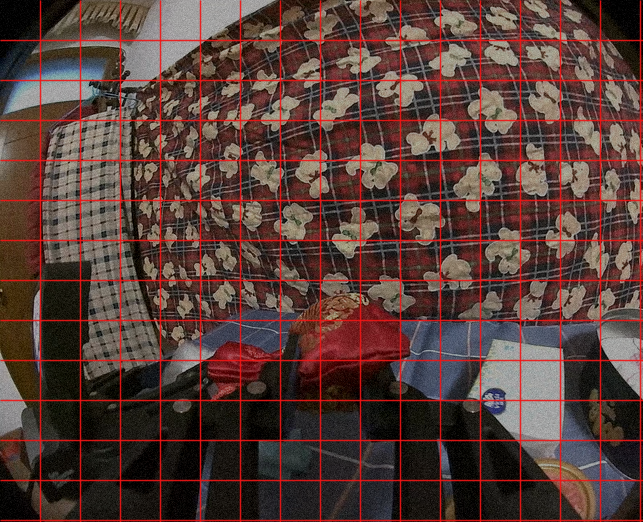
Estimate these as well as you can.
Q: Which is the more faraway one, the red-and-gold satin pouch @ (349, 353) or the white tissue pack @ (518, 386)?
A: The white tissue pack is more distant.
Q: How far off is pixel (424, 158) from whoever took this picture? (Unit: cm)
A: That's 29.6 centimetres.
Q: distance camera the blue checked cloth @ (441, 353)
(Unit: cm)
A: The blue checked cloth @ (441, 353) sits about 29.5 centimetres away.
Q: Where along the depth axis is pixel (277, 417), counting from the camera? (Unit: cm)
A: Estimated at 6.7 centimetres.
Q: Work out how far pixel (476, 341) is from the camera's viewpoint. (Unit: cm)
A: Depth: 30.3 centimetres.
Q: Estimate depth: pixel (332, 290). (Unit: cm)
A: The camera is 44.4 centimetres from pixel (332, 290).
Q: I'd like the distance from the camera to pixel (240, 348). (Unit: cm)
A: The camera is 12.9 centimetres from pixel (240, 348).
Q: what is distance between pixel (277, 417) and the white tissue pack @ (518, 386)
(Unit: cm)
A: They're about 19.5 centimetres apart.
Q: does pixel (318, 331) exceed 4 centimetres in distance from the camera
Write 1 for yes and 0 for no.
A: 1
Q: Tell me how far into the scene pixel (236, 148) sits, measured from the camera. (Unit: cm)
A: I'd say 42.3 centimetres.
